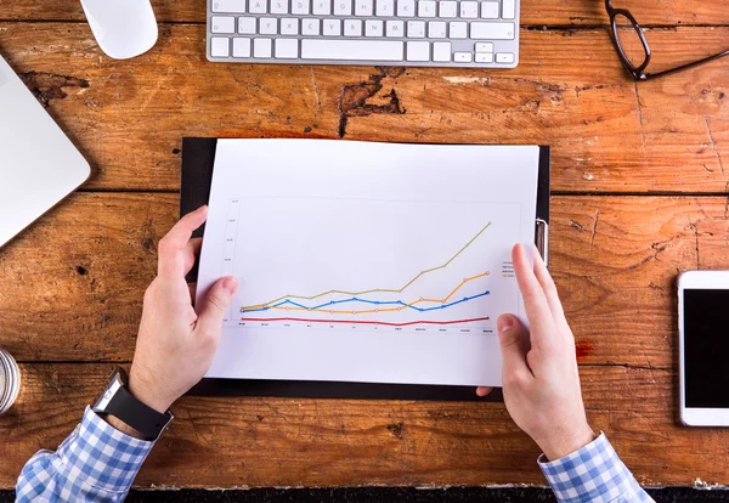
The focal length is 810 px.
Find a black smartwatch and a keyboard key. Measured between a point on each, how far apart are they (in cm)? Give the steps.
Black smartwatch: at (130, 407), depth: about 70.4 cm
Keyboard key: at (352, 50), depth: about 74.2 cm
Gap in the image plane: about 37.2 cm
Depth gap = 74.2 - 70.4 = 3.8 cm
Straight-line distance = sqrt(gap in the image plane^2 + depth gap^2) = sqrt(37.2^2 + 3.8^2) = 37.4 cm
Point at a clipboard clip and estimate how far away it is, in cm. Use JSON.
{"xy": [542, 239], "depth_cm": 73.7}
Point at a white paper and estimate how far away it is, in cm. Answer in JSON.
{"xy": [366, 259], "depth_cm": 73.6}
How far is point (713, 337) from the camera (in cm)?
72.5
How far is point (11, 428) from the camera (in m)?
0.736
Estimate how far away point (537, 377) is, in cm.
68.9
